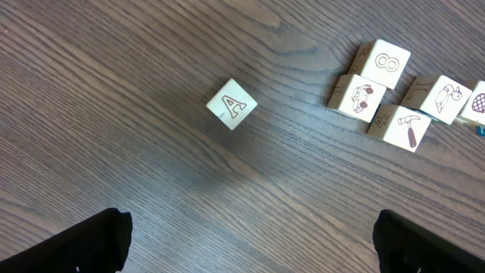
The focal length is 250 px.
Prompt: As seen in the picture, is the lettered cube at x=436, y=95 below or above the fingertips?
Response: above

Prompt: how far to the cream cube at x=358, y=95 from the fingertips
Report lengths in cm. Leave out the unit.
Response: 14.9

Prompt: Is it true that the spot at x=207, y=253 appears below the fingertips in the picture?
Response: yes

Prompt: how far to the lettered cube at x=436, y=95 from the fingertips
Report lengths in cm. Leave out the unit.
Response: 19.5

